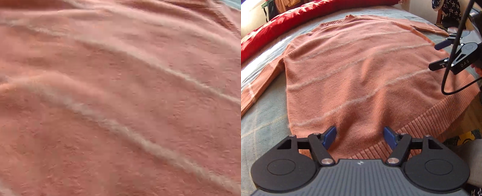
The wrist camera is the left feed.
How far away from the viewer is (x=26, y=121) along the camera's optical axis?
20.8 cm

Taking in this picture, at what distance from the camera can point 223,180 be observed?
0.18m

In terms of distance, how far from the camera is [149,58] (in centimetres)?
27.6

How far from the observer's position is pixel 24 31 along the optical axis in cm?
31.3

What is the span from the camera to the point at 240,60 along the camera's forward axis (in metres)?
0.29

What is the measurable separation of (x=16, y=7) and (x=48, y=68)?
167 mm

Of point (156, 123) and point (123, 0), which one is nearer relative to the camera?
point (156, 123)

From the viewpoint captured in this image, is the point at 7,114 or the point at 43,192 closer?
the point at 43,192

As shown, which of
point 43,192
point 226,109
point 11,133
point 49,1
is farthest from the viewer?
point 49,1

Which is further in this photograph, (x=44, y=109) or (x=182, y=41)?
(x=182, y=41)

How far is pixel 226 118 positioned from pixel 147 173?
3.64 inches

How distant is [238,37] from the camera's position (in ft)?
1.10

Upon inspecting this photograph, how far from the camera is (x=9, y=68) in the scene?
259 mm

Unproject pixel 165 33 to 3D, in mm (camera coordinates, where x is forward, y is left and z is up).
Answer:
(316, -54, 78)

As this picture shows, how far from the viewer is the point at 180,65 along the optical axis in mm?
271

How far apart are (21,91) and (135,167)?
0.12 m

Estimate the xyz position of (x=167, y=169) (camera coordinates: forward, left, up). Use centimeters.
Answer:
(18.6, -3.3, -5.1)

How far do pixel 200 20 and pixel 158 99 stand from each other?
0.18 meters

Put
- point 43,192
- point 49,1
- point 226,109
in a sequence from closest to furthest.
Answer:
point 43,192
point 226,109
point 49,1

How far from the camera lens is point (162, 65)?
26.9cm

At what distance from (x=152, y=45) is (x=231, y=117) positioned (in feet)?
0.39

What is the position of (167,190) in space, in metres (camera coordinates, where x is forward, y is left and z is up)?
(0.175, -0.032, -0.062)

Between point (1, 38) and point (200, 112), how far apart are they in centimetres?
24.3
